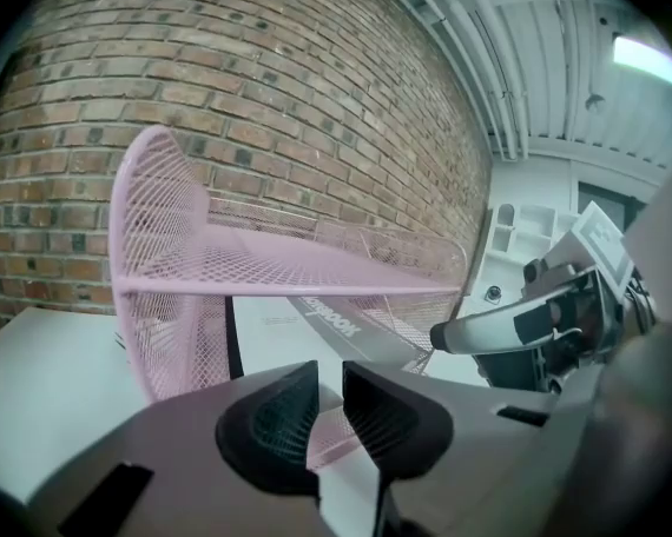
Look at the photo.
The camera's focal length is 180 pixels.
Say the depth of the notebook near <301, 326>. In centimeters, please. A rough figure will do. 17 centimeters
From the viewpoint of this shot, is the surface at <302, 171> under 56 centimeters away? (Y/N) Y
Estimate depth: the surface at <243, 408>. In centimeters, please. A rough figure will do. 5 centimeters
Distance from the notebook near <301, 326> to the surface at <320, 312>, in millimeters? 45 millimeters
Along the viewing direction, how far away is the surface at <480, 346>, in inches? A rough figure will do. 4 inches
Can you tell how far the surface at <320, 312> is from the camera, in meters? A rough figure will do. 0.21 meters
